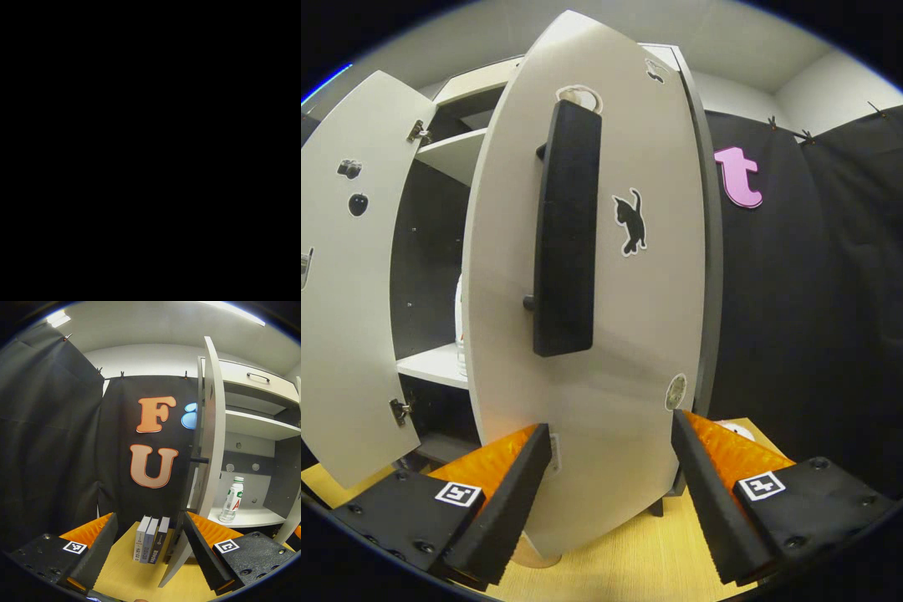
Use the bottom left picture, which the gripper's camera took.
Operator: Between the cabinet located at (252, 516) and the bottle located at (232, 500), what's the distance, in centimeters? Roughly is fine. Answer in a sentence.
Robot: The Euclidean distance from the cabinet located at (252, 516) to the bottle located at (232, 500) measures 19 cm.
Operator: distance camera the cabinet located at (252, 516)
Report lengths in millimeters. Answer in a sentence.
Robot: The cabinet located at (252, 516) sits 383 mm from the camera.
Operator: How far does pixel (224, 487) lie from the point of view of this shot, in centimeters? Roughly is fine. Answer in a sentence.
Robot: From where the picture was taken, pixel (224, 487) is about 60 cm away.
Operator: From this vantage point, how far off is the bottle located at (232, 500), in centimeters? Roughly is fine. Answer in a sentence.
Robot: The distance from the camera to the bottle located at (232, 500) is 38 cm.
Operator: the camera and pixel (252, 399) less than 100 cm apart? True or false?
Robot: true
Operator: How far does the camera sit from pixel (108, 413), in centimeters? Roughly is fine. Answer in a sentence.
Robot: Measured from the camera, pixel (108, 413) is 87 cm away.
